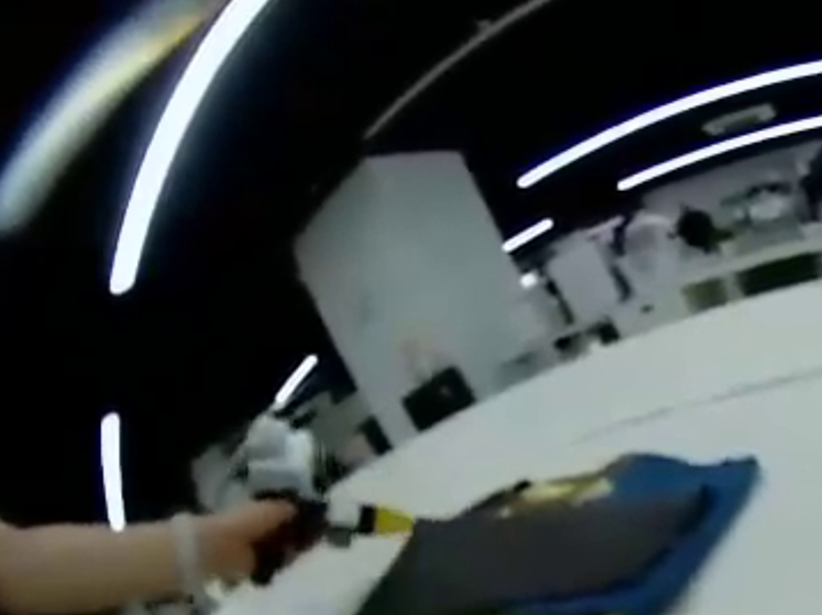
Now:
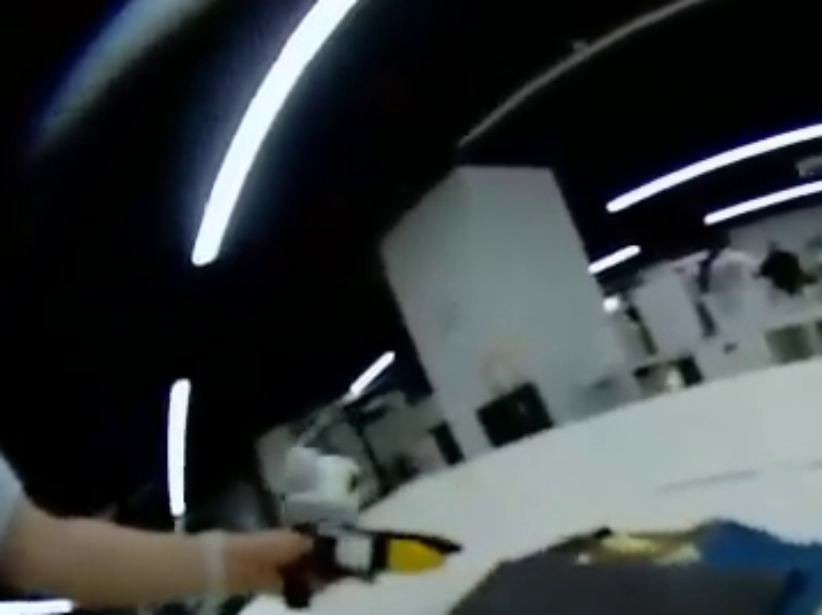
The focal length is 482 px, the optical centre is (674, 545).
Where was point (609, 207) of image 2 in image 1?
[519, 183]
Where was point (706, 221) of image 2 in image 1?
[618, 188]
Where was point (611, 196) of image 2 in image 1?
[521, 172]
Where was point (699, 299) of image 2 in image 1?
[613, 263]
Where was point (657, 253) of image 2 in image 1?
[571, 224]
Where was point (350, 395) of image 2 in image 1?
[276, 405]
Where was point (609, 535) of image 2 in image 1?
[528, 487]
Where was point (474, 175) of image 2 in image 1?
[381, 165]
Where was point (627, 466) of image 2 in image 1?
[546, 425]
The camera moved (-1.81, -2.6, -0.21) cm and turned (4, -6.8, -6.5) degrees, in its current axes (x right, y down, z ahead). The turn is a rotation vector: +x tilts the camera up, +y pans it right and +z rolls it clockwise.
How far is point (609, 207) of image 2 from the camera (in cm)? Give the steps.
In image 1: (519, 183)
Lens distortion: too large to triangulate
Depth ≈ 422.8 cm
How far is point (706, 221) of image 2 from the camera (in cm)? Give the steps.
In image 1: (618, 188)
Lens distortion: too large to triangulate
Depth ≈ 477.4 cm
